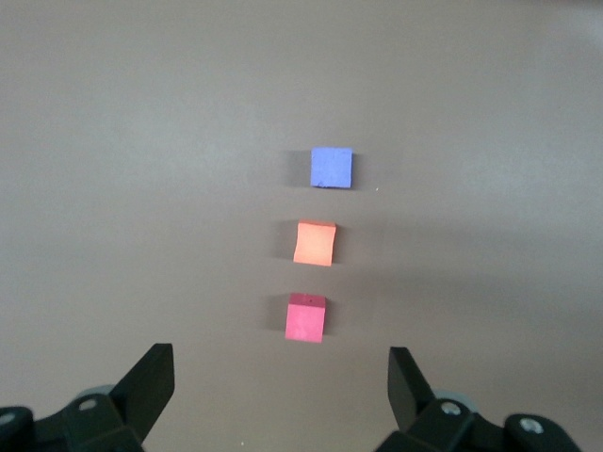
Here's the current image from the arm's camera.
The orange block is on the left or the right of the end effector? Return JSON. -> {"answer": "right"}
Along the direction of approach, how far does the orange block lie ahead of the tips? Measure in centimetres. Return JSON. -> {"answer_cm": 41.0}
